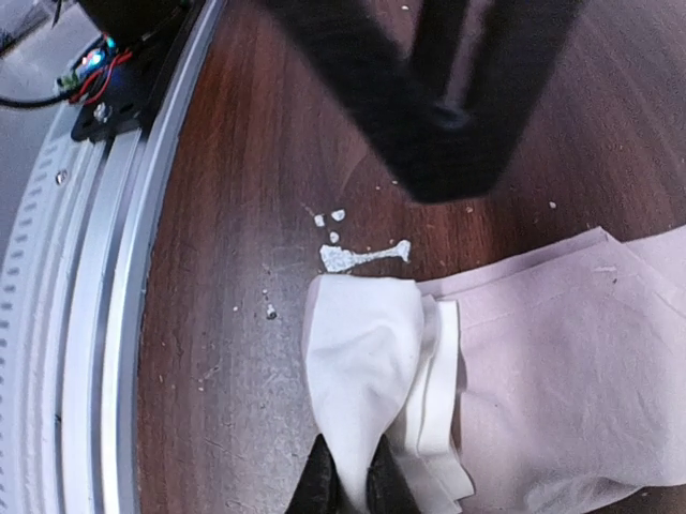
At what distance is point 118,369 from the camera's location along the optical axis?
0.13 meters

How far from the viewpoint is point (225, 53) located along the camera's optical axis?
19.0 centimetres

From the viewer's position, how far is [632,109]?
0.13m

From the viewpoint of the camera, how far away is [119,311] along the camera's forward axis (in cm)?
13.9

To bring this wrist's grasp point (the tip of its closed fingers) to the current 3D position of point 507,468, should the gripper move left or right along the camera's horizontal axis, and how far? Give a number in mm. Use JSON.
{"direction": "right", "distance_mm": 49}

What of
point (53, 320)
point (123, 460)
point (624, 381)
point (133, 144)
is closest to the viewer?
point (624, 381)

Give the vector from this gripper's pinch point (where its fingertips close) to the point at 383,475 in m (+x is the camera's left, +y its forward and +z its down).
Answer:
(-0.006, -0.023, -0.007)

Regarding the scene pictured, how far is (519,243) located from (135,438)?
0.17 metres

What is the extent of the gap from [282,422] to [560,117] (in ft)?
0.54

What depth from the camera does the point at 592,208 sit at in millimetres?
118

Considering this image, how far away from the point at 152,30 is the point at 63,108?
10.1 centimetres

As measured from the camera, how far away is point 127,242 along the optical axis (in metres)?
0.15

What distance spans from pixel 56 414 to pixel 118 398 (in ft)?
0.16

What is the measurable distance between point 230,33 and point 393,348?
21.5cm

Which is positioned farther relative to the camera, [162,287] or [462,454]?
[162,287]

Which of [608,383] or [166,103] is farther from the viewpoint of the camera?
[166,103]

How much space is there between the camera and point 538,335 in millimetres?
108

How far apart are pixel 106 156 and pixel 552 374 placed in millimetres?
242

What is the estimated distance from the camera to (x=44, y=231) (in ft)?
0.54

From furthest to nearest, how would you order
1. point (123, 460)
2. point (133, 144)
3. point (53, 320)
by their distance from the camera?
point (133, 144) > point (53, 320) > point (123, 460)

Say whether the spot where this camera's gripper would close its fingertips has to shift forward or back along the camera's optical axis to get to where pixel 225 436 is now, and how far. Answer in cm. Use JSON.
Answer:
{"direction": "forward", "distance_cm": 2.2}

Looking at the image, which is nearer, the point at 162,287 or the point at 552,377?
the point at 552,377

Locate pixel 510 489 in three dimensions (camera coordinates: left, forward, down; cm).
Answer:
(-5.2, 9.2, 7.5)

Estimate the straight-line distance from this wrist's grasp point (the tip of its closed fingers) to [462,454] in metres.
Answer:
0.04

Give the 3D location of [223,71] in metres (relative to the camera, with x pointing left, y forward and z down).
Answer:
(0.071, 0.183, -0.106)

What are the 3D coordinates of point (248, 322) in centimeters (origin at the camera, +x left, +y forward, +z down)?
(3.6, 12.7, 2.5)

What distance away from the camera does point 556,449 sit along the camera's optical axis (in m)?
0.09
